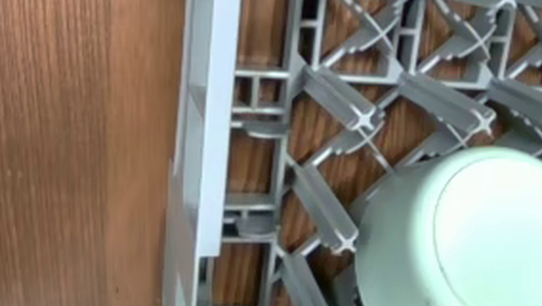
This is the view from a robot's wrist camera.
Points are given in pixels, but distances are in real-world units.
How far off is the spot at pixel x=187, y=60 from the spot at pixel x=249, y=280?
approximately 0.141 m
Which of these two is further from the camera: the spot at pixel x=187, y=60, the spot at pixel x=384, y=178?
the spot at pixel x=384, y=178
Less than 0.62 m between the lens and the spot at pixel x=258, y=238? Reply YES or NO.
YES
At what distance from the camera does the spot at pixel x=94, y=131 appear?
approximately 0.321 m
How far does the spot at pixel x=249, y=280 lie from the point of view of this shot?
approximately 0.350 m
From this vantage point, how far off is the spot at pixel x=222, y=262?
approximately 0.343 m
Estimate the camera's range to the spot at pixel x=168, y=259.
approximately 0.329 m
